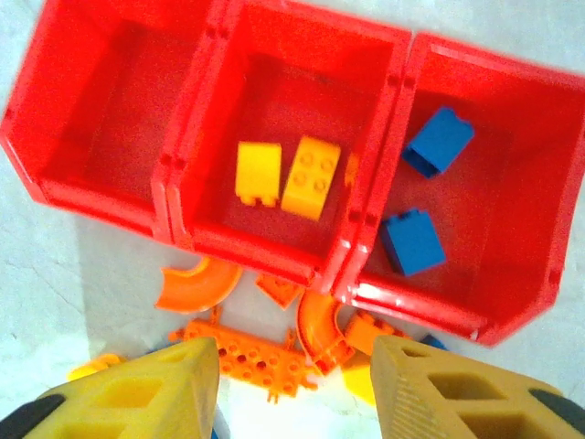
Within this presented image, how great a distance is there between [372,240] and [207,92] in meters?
0.14

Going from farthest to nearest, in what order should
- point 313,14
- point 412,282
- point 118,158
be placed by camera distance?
point 118,158, point 412,282, point 313,14

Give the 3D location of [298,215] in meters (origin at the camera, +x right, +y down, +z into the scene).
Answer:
(0.008, -0.004, 0.295)

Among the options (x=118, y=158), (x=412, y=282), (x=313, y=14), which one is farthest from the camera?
(x=118, y=158)

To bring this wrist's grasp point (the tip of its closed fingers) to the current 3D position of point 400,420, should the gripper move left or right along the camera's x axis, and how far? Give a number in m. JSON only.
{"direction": "right", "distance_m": 0.021}

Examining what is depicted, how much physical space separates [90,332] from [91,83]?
206 millimetres

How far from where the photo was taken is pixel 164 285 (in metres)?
0.29

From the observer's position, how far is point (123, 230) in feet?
1.00

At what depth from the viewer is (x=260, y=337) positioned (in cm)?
29.3

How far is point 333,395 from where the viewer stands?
28.7 cm

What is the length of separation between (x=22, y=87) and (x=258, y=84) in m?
0.17

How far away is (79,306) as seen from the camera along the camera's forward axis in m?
0.30

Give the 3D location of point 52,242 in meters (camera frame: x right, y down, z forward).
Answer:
(-0.204, 0.019, 0.309)

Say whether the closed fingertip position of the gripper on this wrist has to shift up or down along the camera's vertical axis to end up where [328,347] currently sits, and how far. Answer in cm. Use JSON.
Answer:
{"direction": "down", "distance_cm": 6.1}

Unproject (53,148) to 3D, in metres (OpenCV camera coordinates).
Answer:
(-0.179, -0.055, 0.272)

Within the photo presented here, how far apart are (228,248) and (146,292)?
94mm

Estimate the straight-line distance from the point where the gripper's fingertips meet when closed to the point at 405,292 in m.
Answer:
0.17

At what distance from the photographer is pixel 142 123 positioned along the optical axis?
0.31 meters

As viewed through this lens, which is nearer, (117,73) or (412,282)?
(412,282)

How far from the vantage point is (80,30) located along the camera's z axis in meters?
0.27

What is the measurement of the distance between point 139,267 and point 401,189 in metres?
0.23

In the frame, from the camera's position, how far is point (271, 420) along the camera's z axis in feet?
0.94

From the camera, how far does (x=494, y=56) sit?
220 millimetres

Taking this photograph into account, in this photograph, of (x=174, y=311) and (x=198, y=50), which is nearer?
(x=198, y=50)

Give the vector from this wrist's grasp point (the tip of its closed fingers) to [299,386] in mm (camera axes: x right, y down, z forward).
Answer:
(8, 99, 196)

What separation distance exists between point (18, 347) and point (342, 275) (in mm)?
283
